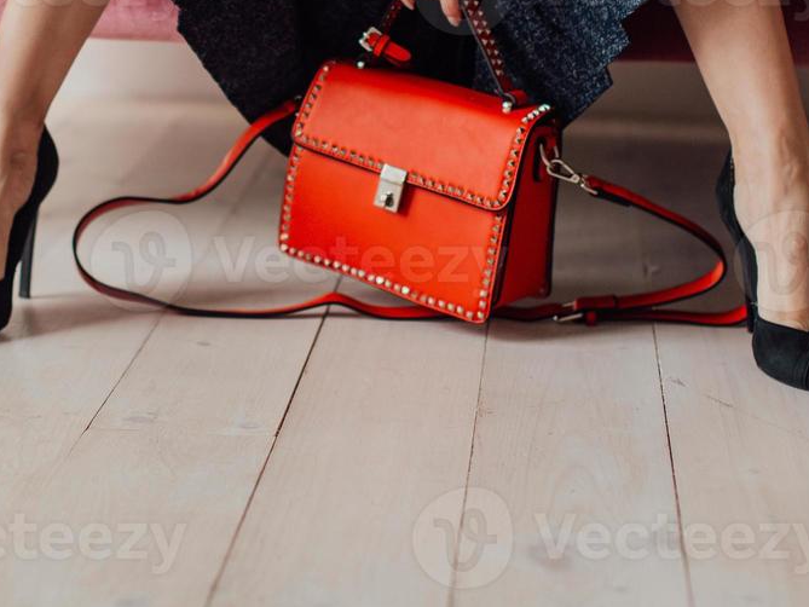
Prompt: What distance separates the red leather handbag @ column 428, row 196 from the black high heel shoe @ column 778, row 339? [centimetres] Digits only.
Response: 31

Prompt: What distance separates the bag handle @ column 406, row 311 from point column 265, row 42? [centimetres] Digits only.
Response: 26

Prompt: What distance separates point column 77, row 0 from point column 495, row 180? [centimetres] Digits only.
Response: 38

